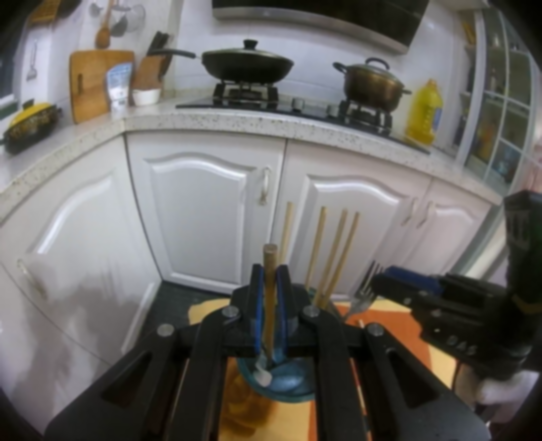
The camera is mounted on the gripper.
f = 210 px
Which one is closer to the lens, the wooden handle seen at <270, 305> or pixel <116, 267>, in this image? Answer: the wooden handle seen at <270, 305>
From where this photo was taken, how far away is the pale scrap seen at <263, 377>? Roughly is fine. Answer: around 14 cm
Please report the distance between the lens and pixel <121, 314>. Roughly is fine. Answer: around 51 cm
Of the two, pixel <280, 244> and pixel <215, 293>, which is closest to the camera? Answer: pixel <280, 244>
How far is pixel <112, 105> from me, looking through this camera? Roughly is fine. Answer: around 53 cm
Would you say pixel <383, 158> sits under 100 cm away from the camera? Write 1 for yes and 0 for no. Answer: 1
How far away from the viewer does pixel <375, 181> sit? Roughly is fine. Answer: around 50 cm
